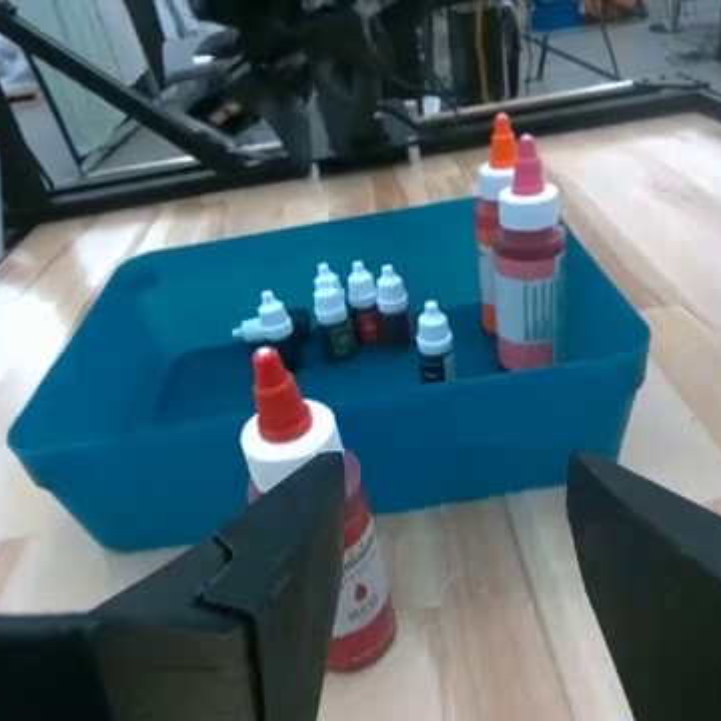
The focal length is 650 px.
In the wrist-mounted camera's picture, how far above or below the tool's aim does the taller red bottle seen at (533, 233) appear in centimetres? Number only. Use signs: + is up.
Answer:
0.7
How far ahead of your fingertips is the blue bin seen at (141, 407), counting only the way the gripper faces in centimetres? Number only.
Answer:
23.6
does the gripper need to shift left to line up with the taller red bottle seen at (533, 233)
Write 1 for yes and 0 for no.
Answer:
0
find the forward offset of the taller red bottle seen at (533, 233) from the fingertips along the tool axis
Use centimetres. Number only.
Answer:
20.5
